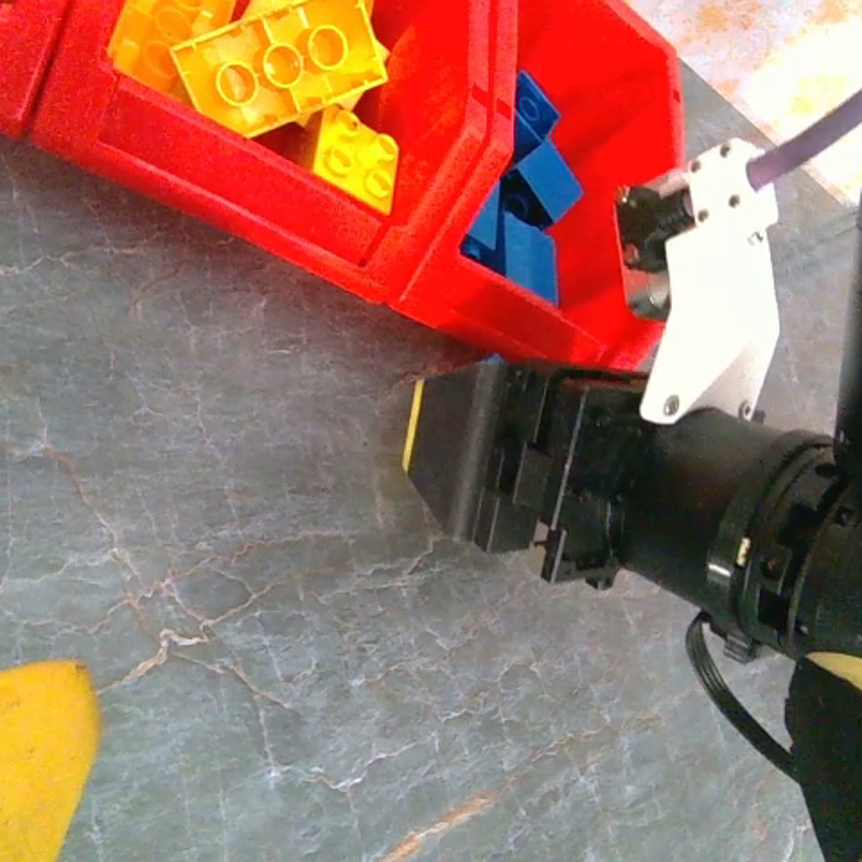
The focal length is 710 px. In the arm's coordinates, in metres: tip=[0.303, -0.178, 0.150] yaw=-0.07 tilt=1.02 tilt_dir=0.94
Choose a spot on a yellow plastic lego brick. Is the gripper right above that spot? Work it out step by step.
Yellow plastic lego brick: pixel (259, 72)
Where the gripper would land: (116, 694)
Offset right in the image ≈ 0.001 m
Offset up in the image ≈ 0.186 m
Image right, in the arm's axes = (cos(yaw), sin(yaw)) = (cos(-0.07), sin(-0.07)) = (0.998, -0.070)
Image up, in the arm's axes = (-sin(yaw), cos(yaw)) = (0.070, 0.998)
Move = offset right × image right + offset up × image up = 0.001 × (0.998, -0.070) + 0.186 × (0.070, 0.998) = (0.014, 0.186) m
Target = tip + move = (0.303, -0.178) + (0.014, 0.186) = (0.317, 0.008) m
Length of the move = √(0.014² + 0.186²) = 0.187 m
Lined up (within 0.02 m)? 0.187 ≥ 0.02, so no
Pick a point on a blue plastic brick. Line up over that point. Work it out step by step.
Blue plastic brick: pixel (527, 246)
Where the gripper would land: (116, 694)
Offset right in the image ≈ 0.133 m
Offset up in the image ≈ 0.182 m
Image right, in the arm's axes = (cos(yaw), sin(yaw)) = (cos(-0.07), sin(-0.07)) = (0.998, -0.070)
Image up, in the arm's axes = (-sin(yaw), cos(yaw)) = (0.070, 0.998)
Move = offset right × image right + offset up × image up = 0.133 × (0.998, -0.070) + 0.182 × (0.070, 0.998) = (0.145, 0.172) m
Target = tip + move = (0.303, -0.178) + (0.145, 0.172) = (0.448, -0.006) m
Length of the move = √(0.145² + 0.172²) = 0.225 m
Lined up already (within 0.02 m)? 0.225 ≥ 0.02, so no
